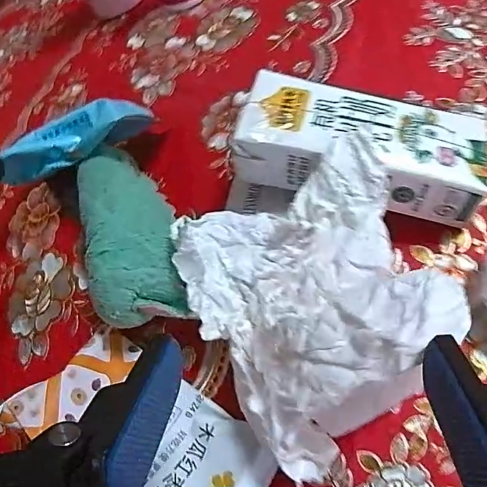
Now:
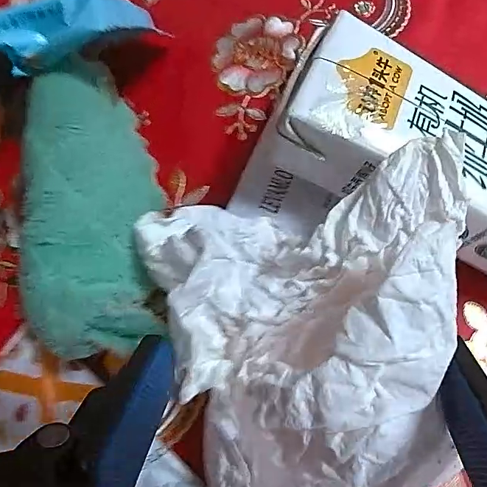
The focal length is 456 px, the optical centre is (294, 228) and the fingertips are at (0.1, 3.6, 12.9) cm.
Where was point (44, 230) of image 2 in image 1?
[100, 244]
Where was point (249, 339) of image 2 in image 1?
[258, 294]
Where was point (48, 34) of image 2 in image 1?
[81, 134]
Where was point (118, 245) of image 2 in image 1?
[151, 247]
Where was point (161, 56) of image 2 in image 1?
[165, 139]
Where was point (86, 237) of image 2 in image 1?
[129, 243]
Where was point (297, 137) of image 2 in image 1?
[244, 152]
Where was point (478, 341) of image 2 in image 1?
[429, 271]
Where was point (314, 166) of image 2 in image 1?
[265, 171]
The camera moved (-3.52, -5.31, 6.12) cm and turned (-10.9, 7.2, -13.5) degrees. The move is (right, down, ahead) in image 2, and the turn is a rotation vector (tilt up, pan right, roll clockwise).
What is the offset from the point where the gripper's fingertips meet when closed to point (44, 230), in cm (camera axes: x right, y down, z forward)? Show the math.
Same point in image 1: (100, 244)
Lens distortion: large, but it has little effect on this depth
With the camera's turn undone = (100, 244) rotated by (10.9, -7.2, 13.5) degrees = (36, 98)
Disparity in y = 98 - 230 = -132 px
Pixels from centre = 98 - 228 = -130 px
Depth = (focal length * move down - pixels from centre * move ahead) / disparity = (456 * (-5.31) - (-130) * 6.12) / (-132) = (-2421.36 - (-795.6)) / (-132) = -1625.76 / (-132) = 12.3 cm
Right of the camera ~ -7.5 cm
Down from the camera ~ 0.1 cm
From the fingertips = (right, down, depth) - fingertips = (-7.5, 0.1, 12.3) - (0.1, 3.6, 12.9) = (-7.6, -3.5, -0.6) cm
Is that point where the fingertips would close? no
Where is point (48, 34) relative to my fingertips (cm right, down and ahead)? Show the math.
Same point in image 1: (81, 134)
Lens distortion: too large to triangulate
Estimated depth ~ 14.7 cm
Right of the camera ~ -9.6 cm
Down from the camera ~ -7.6 cm
From the fingertips = (right, down, depth) - fingertips = (-9.6, -7.6, 14.7) - (0.1, 3.6, 12.9) = (-9.7, -11.2, 1.8) cm
Is that point where the fingertips would close? no
